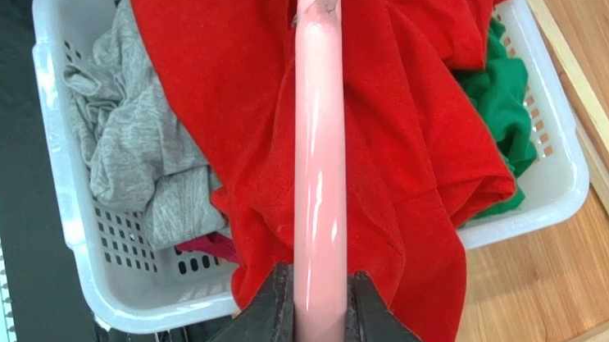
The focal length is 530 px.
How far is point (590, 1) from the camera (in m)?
0.55
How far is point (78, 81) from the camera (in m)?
0.33
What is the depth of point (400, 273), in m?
0.31
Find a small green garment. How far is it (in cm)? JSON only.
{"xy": [496, 85], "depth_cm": 37.1}
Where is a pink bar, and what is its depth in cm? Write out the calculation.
Pixel: (321, 270)
Edges: (295, 222), (345, 223)
Size in pixels = √((345 − 295)² + (223 − 222)²) = 50 px
True size ≈ 1.1 cm
Distance from the camera = focal length × true size / size in pixels = 530 × 1.1 / 50 = 11.7 cm
